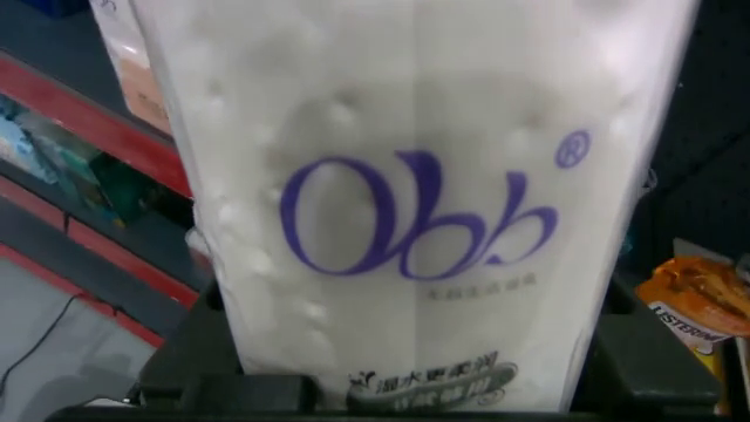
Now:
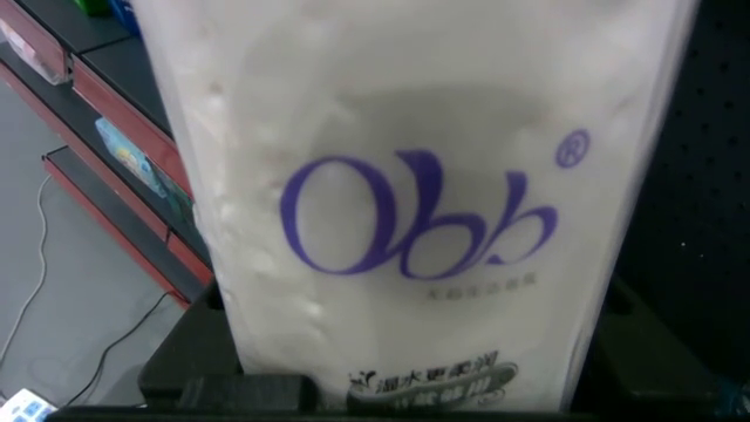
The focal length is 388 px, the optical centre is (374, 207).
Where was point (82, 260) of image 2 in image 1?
out of view
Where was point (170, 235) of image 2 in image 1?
[69, 222]
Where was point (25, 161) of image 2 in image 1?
out of view
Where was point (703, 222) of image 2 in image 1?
hidden
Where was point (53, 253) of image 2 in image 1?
out of view
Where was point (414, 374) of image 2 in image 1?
moved
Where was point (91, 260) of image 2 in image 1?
out of view
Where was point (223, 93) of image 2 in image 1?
moved
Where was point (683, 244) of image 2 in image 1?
hidden
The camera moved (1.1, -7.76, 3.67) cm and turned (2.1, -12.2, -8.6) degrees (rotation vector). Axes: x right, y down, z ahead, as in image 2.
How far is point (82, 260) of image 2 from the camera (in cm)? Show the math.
Same point in image 1: out of view, so can't triangulate
Depth ≈ 124.3 cm
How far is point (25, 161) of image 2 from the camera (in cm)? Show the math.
Same point in image 1: out of view, so can't triangulate
Depth ≈ 144.1 cm
